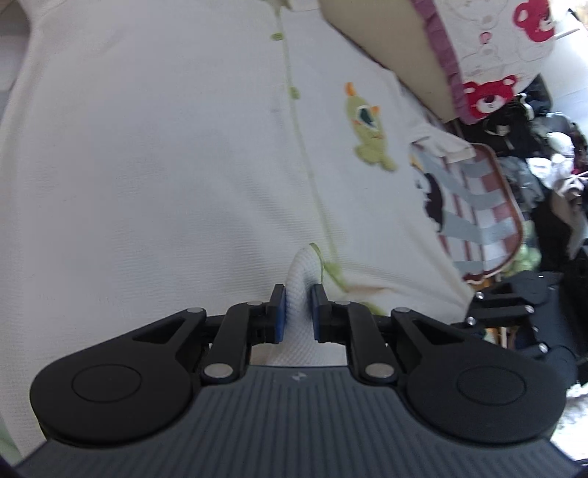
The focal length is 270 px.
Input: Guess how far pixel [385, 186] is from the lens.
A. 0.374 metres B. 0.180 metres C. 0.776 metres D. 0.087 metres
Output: A. 0.374 metres
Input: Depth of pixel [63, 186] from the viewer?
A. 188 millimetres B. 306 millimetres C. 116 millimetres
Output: C. 116 millimetres
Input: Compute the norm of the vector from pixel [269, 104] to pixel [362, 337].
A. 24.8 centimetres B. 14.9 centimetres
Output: A. 24.8 centimetres
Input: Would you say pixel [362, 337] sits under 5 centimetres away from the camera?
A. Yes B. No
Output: B. No
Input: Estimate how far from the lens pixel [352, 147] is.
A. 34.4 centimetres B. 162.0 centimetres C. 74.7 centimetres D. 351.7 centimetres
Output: A. 34.4 centimetres
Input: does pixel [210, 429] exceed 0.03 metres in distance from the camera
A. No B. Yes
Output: B. Yes
